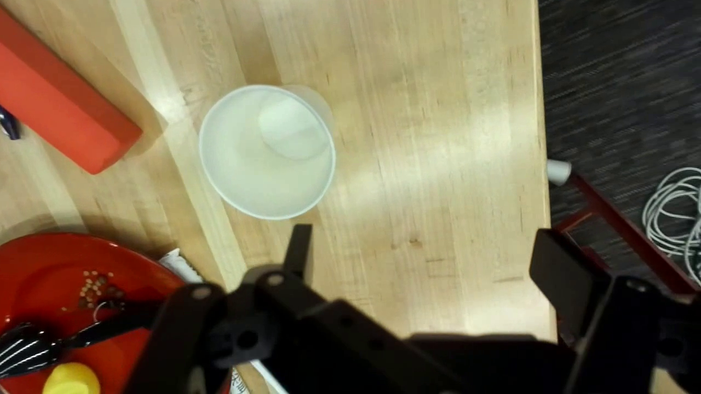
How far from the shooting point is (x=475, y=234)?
332 millimetres

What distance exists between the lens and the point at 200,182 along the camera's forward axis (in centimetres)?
33.3

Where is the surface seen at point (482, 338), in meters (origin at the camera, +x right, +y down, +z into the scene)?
(0.031, 0.033, 0.094)

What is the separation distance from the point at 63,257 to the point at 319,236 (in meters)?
0.226

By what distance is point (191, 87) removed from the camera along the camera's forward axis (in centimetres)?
30.3

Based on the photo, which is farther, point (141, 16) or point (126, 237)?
point (126, 237)

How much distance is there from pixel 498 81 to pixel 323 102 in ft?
0.405

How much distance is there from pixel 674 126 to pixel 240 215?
4.841ft

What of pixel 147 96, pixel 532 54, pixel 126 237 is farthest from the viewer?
pixel 126 237

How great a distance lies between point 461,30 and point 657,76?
129.7 centimetres

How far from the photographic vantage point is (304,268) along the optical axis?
0.408 ft

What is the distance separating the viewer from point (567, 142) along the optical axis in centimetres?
131.3

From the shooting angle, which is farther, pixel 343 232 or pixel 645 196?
pixel 645 196

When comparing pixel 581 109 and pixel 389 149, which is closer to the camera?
pixel 389 149

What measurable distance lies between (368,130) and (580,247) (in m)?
1.424

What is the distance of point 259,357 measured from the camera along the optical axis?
115mm

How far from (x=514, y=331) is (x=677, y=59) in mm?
1280

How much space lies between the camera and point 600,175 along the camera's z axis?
1.352 metres

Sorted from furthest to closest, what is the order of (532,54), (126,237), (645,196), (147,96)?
(645,196)
(126,237)
(147,96)
(532,54)

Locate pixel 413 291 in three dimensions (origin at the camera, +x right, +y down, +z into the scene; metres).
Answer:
(0.056, 0.085, 0.360)

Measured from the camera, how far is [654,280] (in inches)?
58.57

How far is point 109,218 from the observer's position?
35.4cm

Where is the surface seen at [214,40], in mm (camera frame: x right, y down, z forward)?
(-97, -112, 288)
